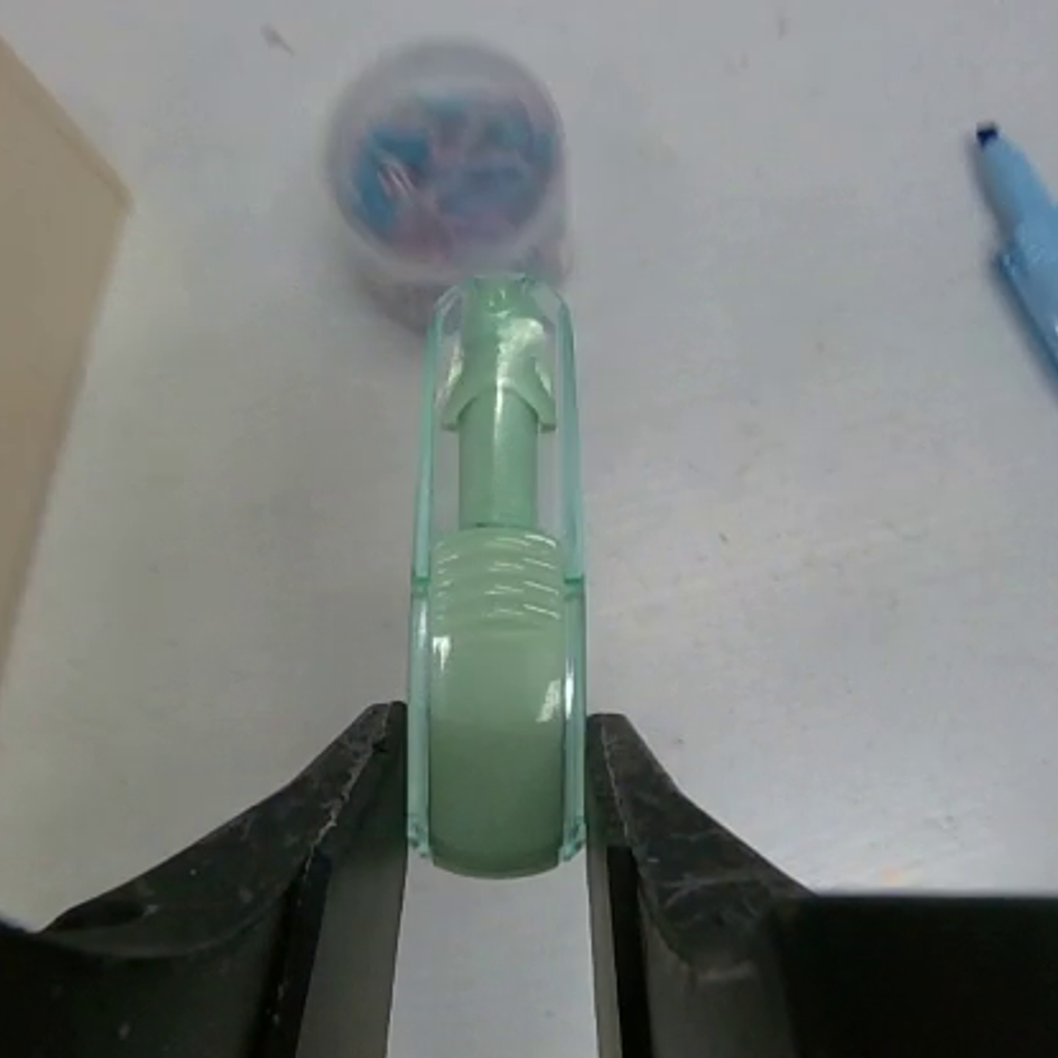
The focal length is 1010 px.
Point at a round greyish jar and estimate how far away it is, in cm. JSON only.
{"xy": [449, 159], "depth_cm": 24.7}
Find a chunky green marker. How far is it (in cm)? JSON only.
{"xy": [495, 551], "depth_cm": 14.3}
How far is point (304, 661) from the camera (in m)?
0.29
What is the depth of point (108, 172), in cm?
28.4
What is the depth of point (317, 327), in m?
0.29
